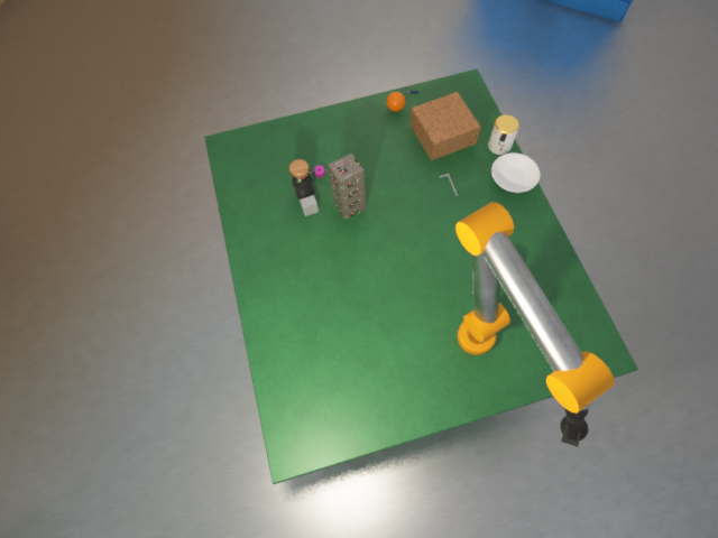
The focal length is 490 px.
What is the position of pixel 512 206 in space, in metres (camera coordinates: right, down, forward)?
(0.471, -0.192, 1.496)

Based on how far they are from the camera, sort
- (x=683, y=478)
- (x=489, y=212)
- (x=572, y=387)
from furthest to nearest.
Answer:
(x=683, y=478), (x=489, y=212), (x=572, y=387)

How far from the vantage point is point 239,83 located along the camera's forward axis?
259.2 cm

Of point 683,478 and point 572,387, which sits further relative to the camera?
point 683,478

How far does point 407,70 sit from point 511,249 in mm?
1963

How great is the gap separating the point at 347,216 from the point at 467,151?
46.0cm

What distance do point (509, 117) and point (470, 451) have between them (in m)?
1.181

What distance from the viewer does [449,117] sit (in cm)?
154.3

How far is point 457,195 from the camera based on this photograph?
151.3 cm

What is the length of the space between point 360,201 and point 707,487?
158.9 centimetres

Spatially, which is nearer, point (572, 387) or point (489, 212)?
point (572, 387)

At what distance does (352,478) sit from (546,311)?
1187 millimetres

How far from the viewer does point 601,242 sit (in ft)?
6.979

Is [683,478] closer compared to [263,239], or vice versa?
[263,239]

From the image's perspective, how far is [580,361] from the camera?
84.7 centimetres

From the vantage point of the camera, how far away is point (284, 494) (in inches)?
69.25

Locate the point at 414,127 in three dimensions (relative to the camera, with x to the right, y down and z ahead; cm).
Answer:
(18.3, -47.0, 160.7)

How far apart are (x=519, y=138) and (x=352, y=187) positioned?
1.352m

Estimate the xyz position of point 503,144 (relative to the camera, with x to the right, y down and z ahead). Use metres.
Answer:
(0.452, -0.393, 1.524)

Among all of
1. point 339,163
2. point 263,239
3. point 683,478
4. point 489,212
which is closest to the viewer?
point 489,212

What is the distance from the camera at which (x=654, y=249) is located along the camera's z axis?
2.104 metres

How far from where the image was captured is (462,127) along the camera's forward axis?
1.525 metres

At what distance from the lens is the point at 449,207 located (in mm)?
1502
